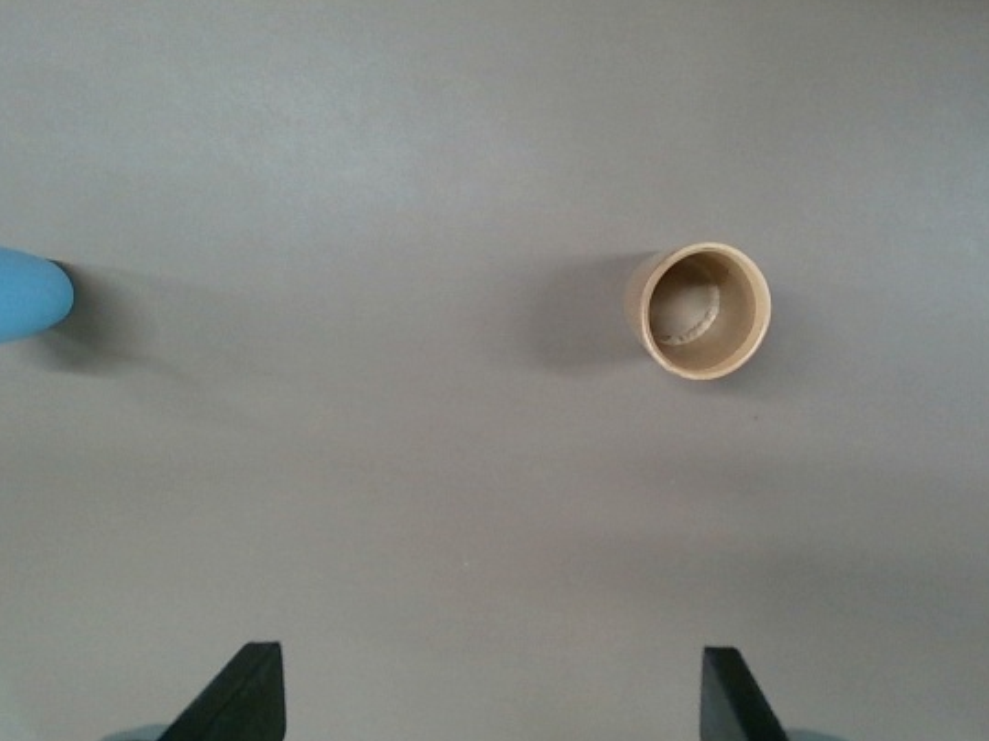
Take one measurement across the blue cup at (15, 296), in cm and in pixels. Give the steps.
Real size ≈ 6.4 cm
Edges: (15, 252), (15, 340)
Size in the image = 340 - 252 = 88 px
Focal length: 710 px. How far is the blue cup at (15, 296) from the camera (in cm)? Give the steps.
Distance = focal length * real size / size in the image = 710 * 6.4 / 88 = 51.6 cm
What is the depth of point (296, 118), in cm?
54.1
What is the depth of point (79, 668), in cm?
63.8
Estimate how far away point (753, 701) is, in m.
0.124
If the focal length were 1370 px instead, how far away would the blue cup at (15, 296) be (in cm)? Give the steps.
Distance = focal length * real size / size in the image = 1370 * 6.4 / 88 = 99.6 cm
